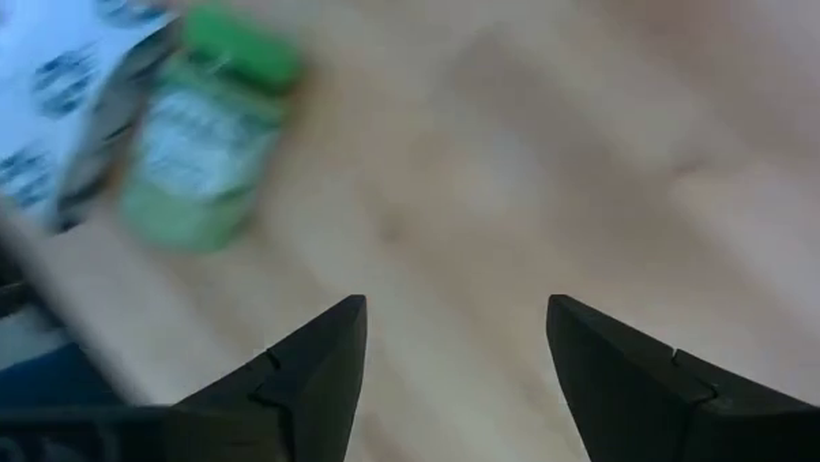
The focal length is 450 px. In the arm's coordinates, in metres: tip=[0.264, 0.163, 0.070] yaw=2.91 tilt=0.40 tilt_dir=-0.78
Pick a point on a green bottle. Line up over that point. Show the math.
Green bottle: pixel (207, 136)
Going straight down, the gripper lands at: (517, 266)
Gap right in the image ≈ -0.114 m
Gap up in the image ≈ 0.051 m
Image right, in the arm's axes = (cos(yaw), sin(yaw)) = (cos(2.91), sin(2.91)) = (-0.973, 0.230)
Image up, in the arm's axes = (-sin(yaw), cos(yaw)) = (-0.230, -0.973)
Move = gap right × image right + gap up × image up = -0.114 × (-0.973, 0.230) + 0.051 × (-0.230, -0.973) = (0.099, -0.076) m
New position = tip + move = (0.264, 0.163) + (0.099, -0.076) = (0.363, 0.087) m
Distance to move = √(0.099² + (-0.076)²) = 0.125 m
Lined up before moving (within 0.02 m)? 0.125 ≥ 0.02, so no
